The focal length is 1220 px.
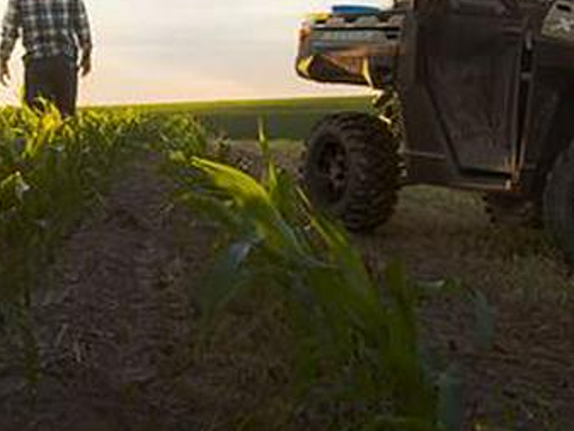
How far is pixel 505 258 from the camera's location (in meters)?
6.11

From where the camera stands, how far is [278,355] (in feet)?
10.6

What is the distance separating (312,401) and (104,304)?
202cm

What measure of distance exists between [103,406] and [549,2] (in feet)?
12.2

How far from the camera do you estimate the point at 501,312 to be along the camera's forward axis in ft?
14.0

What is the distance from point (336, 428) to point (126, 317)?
1454 mm

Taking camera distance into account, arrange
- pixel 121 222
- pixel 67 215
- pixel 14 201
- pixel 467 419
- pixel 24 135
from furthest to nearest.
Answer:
pixel 121 222 > pixel 24 135 > pixel 67 215 > pixel 14 201 > pixel 467 419

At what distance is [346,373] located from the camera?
243 cm

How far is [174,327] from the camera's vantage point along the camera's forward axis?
3.71m

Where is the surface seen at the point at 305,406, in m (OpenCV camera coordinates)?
(0.04, 0.39, 2.54)

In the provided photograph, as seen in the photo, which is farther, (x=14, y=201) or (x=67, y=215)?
(x=67, y=215)

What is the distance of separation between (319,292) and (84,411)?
96 centimetres

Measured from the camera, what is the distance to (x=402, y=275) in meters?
2.10

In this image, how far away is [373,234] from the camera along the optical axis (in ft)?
23.7

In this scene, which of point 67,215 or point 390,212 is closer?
point 67,215

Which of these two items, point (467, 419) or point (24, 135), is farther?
point (24, 135)

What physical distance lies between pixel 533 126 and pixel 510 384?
2940mm

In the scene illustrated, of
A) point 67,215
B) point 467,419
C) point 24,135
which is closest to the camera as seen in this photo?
point 467,419

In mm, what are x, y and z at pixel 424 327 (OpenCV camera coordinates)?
(428, 349, 3778)

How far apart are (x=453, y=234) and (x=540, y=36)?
1790 mm

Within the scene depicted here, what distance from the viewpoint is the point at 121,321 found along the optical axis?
3.84m

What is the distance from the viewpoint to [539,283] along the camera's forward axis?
4.93 m

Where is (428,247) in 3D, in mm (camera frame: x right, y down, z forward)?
(757, 174, 6506)
